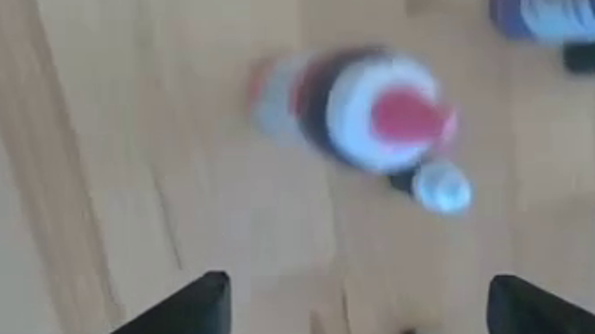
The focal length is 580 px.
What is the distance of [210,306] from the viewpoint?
0.084 metres

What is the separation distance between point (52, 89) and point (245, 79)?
0.070 meters

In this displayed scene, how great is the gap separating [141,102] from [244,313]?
3.88 inches

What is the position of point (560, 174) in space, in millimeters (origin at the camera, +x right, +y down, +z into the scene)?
(128, 4, 278)

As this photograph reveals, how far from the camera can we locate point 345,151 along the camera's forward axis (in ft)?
0.481

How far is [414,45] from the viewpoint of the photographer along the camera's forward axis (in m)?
0.243

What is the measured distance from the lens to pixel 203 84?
222 millimetres

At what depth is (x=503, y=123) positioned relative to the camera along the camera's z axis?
0.864 ft

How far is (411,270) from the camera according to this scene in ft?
0.868

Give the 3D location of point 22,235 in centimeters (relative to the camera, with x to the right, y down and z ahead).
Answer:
(-10.3, 2.6, 21.4)

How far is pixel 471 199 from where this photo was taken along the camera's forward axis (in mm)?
266

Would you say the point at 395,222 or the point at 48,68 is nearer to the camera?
the point at 48,68

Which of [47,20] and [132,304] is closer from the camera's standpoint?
[47,20]

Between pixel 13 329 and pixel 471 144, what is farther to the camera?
pixel 471 144

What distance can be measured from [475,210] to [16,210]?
19.5cm

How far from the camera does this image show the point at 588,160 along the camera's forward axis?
281 millimetres

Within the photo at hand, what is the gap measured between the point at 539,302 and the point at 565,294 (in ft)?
0.788
